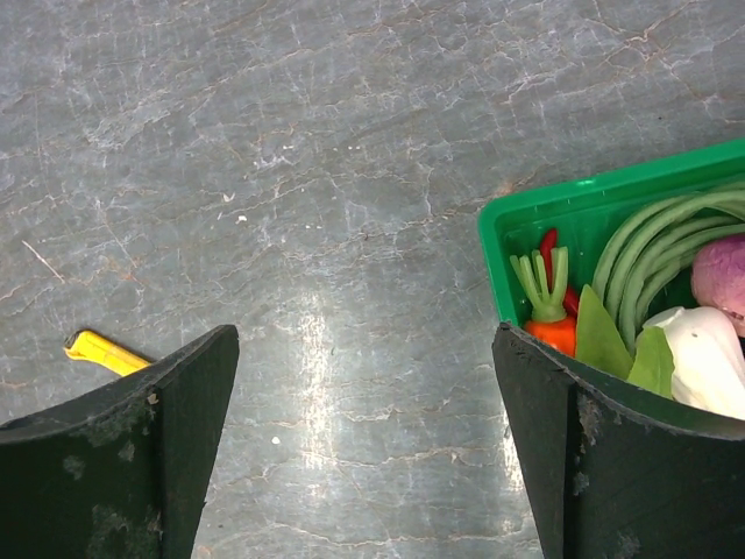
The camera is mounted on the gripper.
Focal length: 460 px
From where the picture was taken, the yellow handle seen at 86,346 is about 442 mm away.
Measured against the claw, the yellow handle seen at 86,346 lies left.
